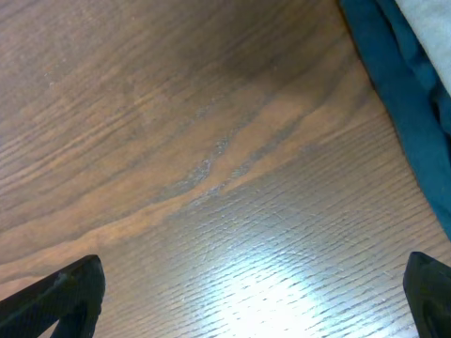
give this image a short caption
Fabric at the edge of a wooden surface

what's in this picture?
A brown wood-grain surface with dark blue and pale fabric at the upper right, and black gripper fingertips in the bottom corners.

To center the navy garment at (x=406, y=141) on the gripper's axis, what sideways and vertical motion is required? Reply in plain English.
3.9 inches to the right and 0.2 inches up in the gripper's own frame.

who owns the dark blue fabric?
Can't tell who owns it from a photo.

Along the approach vector, what's the offset from the TCP to the navy garment at (x=406, y=141)? Reply in plain English.
Approx. 4.6 inches.

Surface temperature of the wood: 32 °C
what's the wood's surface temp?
32 °C

